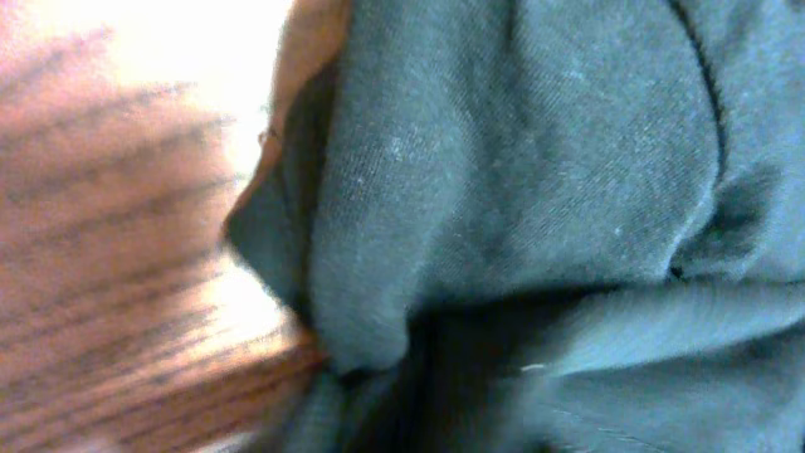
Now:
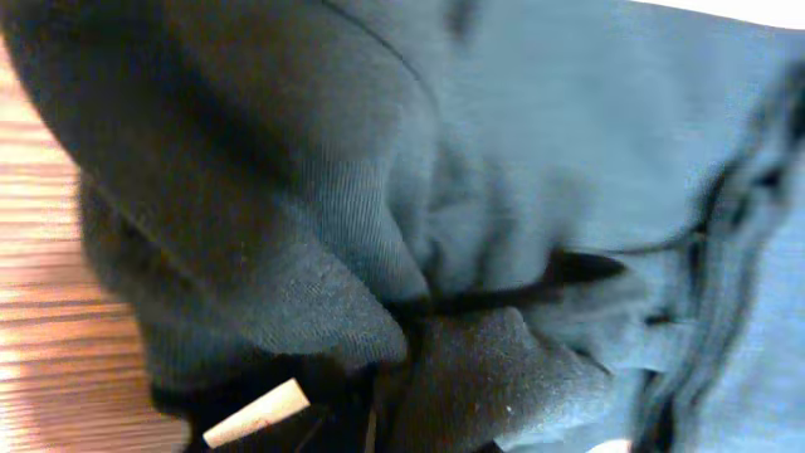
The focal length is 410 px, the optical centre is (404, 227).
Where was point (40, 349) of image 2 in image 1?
out of view
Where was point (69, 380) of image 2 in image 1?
out of view
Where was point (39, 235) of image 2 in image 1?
out of view
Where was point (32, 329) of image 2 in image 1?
out of view
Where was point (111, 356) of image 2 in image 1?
out of view
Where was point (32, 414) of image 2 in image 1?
out of view
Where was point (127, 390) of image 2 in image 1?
out of view
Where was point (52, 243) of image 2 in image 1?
out of view
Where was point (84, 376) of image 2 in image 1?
out of view
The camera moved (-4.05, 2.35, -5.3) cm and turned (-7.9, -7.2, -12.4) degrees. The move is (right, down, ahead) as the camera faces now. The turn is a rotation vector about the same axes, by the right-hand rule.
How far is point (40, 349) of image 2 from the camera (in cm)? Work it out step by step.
Match in image 1: out of view, so can't triangulate
Depth: about 13.3 cm
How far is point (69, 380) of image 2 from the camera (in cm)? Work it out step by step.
Match in image 1: out of view, so can't triangulate
Depth: about 13.9 cm
